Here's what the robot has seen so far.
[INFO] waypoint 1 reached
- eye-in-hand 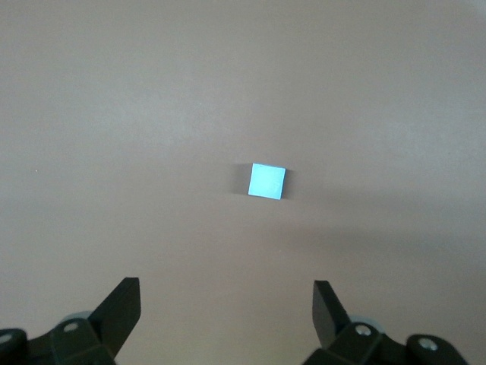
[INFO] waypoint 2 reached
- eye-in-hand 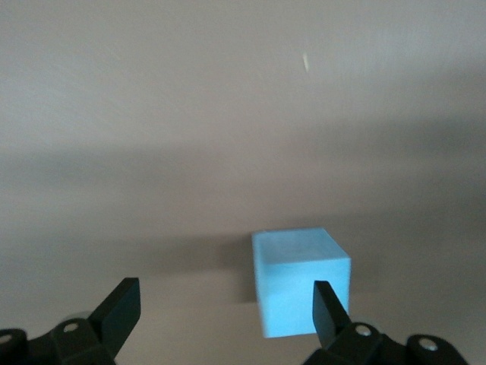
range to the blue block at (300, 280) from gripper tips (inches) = 2.2
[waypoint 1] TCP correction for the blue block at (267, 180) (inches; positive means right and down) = [2.0, -1.5]
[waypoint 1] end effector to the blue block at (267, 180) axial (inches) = 15.3
